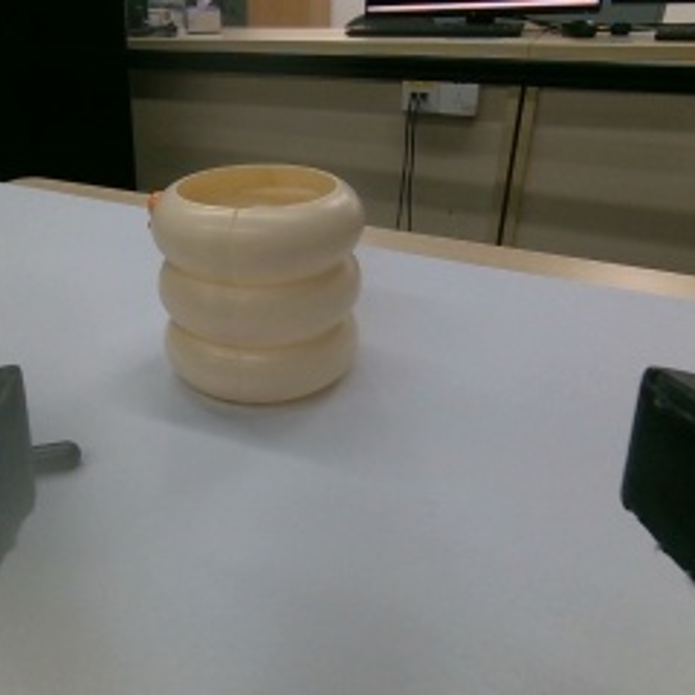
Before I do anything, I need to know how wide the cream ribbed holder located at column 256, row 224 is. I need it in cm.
9.4 cm.
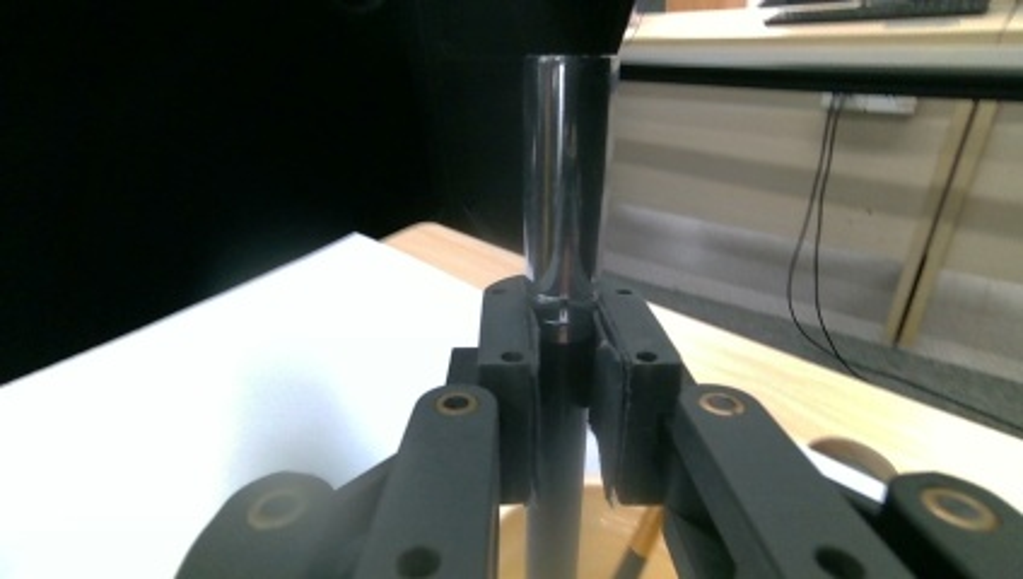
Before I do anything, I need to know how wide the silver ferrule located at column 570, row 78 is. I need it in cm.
1.3 cm.
